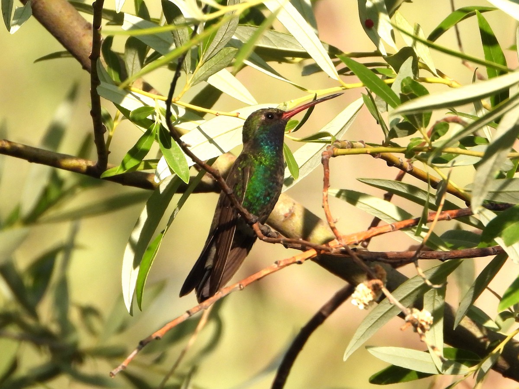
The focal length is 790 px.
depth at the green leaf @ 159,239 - 24.0 cm.
